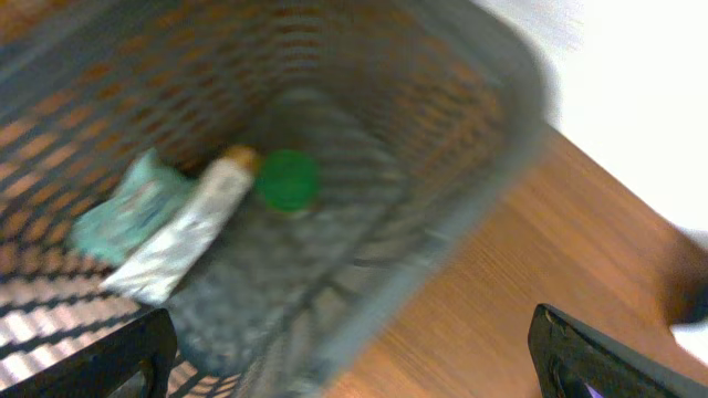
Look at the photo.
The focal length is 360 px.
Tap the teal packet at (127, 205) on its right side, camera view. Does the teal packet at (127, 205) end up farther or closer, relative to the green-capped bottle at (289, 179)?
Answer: farther
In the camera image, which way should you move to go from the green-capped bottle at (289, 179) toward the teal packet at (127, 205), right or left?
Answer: left
